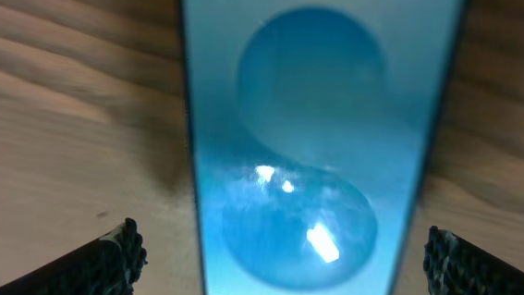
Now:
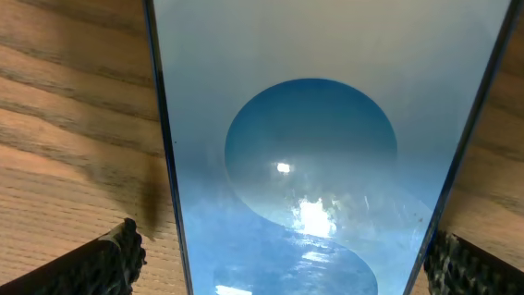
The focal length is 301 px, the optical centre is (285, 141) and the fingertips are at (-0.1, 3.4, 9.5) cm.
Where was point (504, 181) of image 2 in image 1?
[490, 117]
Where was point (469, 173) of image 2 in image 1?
[457, 110]
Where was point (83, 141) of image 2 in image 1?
[114, 82]
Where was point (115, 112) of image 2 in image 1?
[146, 53]
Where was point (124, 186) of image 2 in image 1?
[145, 127]
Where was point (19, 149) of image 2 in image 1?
[52, 89]
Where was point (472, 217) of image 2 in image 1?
[462, 156]
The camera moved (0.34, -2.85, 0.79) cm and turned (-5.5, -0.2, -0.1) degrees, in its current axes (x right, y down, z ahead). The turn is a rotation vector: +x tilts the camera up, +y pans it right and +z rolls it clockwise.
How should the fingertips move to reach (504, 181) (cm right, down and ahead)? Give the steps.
Match in image 1: (490, 117)
Lens distortion: small
Without the rotation = (490, 117) rotated by (5.5, 0.2, 0.1) degrees = (494, 88)
Parallax in y = 88 − 181 = -93 px
Pixels from centre = 88 − 141 = -53 px
Depth = (focal length × move down − pixels from centre × move ahead) ÷ parallax = (301 × (-2.85) − (-53) × 0.79) ÷ (-93) = (-857.85 − (-41.87)) ÷ (-93) = -815.98 ÷ (-93) = 8.8 cm
Right of the camera = (x − centre x) × depth ÷ focal length = (504 − 285) × 8.8 ÷ 301 = 6.4 cm
Down from the camera = (y − centre y) × depth ÷ focal length = (181 − 141) × 8.8 ÷ 301 = 1.2 cm
Offset = (right, down, depth) − fingertips = (6.4, 1.2, 8.8) − (-0.1, 3.4, 9.5) = (6.5, -2.2, -0.7) cm
Between the fingers? no
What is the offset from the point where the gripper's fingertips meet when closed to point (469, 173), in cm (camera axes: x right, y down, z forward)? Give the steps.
Match in image 1: (457, 110)
Lens distortion: small
Without the rotation = (457, 110) rotated by (5.5, 0.2, 0.1) degrees = (461, 81)
Parallax in y = 81 − 173 = -92 px
Pixels from centre = 81 − 141 = -60 px
Depth = (focal length × move down − pixels from centre × move ahead) ÷ parallax = (301 × (-2.85) − (-60) × 0.79) ÷ (-92) = (-857.85 − (-47.4)) ÷ (-92) = -810.45 ÷ (-92) = 8.8 cm
Right of the camera = (x − centre x) × depth ÷ focal length = (469 − 285) × 8.8 ÷ 301 = 5.4 cm
Down from the camera = (y − centre y) × depth ÷ focal length = (173 − 141) × 8.8 ÷ 301 = 0.9 cm
Offset = (right, down, depth) − fingertips = (5.4, 0.9, 8.8) − (-0.1, 3.4, 9.5) = (5.5, -2.5, -0.7) cm
Between the fingers? no
